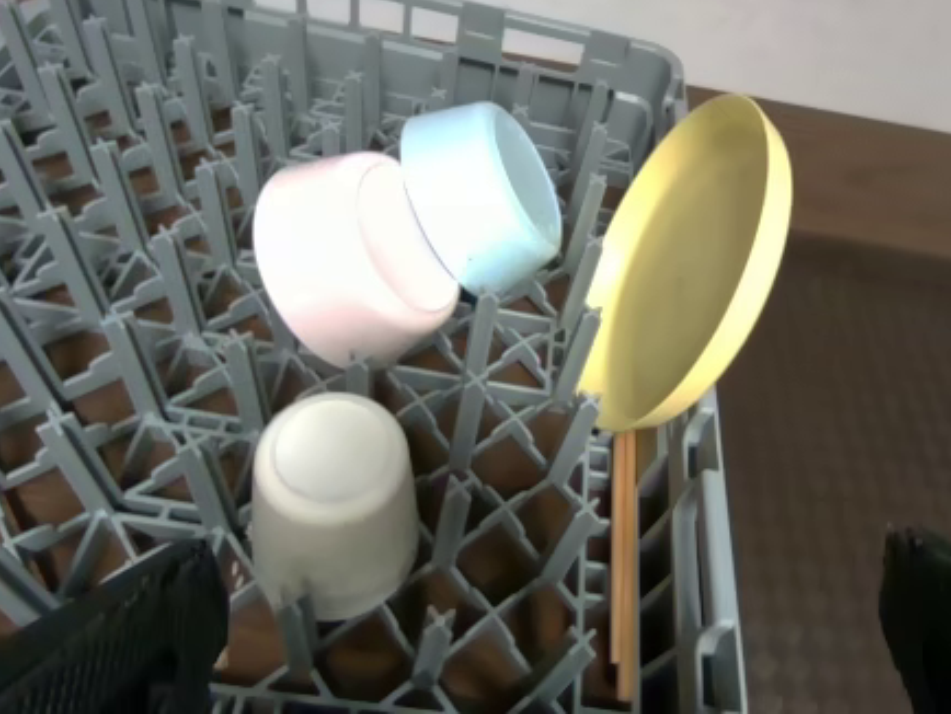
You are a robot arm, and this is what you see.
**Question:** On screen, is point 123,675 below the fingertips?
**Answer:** Yes.

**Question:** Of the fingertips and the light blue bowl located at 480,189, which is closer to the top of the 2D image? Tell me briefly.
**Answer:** The light blue bowl located at 480,189 is closer to the top edge than the fingertips.

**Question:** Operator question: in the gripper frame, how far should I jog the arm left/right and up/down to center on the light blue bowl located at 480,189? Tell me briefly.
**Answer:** It's 3.2 centimeters to the left and 2.9 centimeters down.

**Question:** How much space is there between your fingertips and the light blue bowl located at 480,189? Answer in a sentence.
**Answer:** The light blue bowl located at 480,189 lies roughly 29.5 centimeters from the fingertips.

